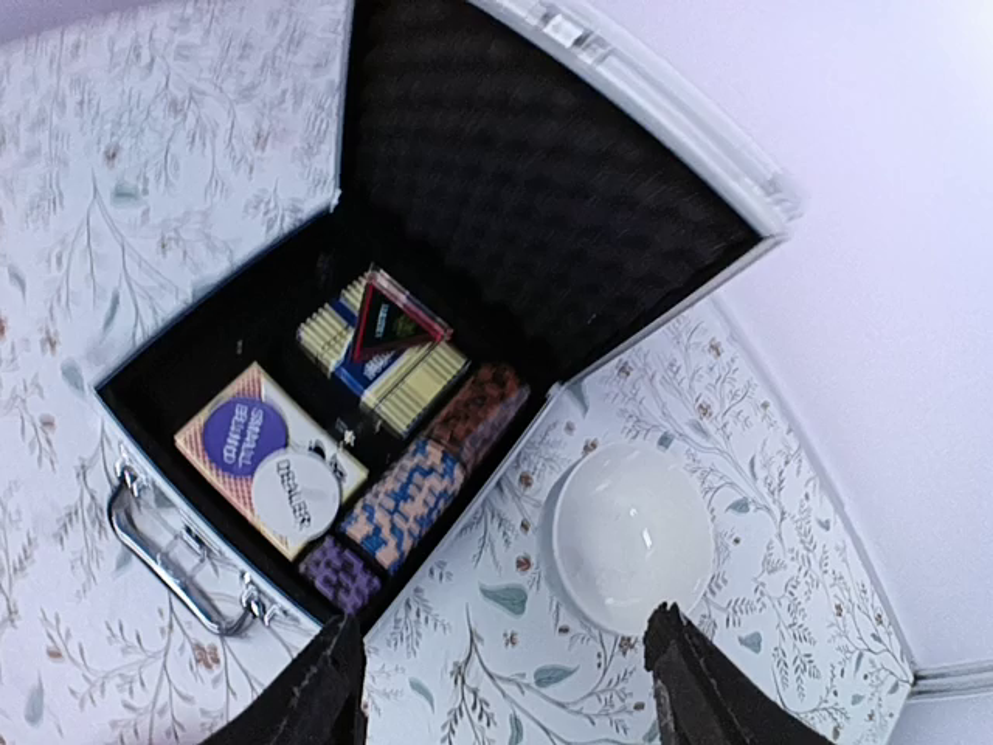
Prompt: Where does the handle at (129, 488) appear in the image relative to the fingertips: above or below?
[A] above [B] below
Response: [A] above

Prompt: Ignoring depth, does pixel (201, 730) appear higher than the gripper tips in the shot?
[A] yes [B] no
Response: [B] no

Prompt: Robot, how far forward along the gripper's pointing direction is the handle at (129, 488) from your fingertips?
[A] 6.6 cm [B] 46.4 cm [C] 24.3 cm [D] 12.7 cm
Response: [D] 12.7 cm

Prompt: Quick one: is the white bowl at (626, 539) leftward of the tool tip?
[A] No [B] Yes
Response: [A] No

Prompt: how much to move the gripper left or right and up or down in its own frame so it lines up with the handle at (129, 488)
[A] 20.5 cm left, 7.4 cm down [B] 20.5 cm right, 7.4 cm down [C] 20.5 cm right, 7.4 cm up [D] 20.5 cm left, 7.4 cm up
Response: [A] 20.5 cm left, 7.4 cm down

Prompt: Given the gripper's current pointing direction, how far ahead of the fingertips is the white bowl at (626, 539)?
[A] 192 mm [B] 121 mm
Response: [A] 192 mm

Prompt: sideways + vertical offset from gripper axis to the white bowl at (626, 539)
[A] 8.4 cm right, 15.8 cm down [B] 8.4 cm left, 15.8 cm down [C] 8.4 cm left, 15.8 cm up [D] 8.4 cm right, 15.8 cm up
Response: [A] 8.4 cm right, 15.8 cm down

